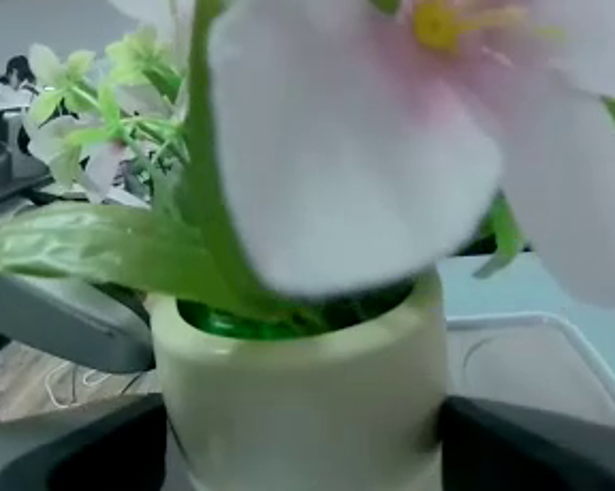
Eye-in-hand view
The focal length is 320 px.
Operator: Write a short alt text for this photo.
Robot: Close-up of a cream pot holding green leaves and pale pink and white flowers, between two dark gripper fingers.
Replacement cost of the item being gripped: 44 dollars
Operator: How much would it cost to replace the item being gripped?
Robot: It would cost 44 dollars to replace.
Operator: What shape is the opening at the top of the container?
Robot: The opening is round, and it looks like an oval from this angle.
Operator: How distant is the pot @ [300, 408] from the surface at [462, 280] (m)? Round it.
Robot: Approximately 0.32 m.
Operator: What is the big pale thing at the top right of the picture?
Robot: A white and pink flower
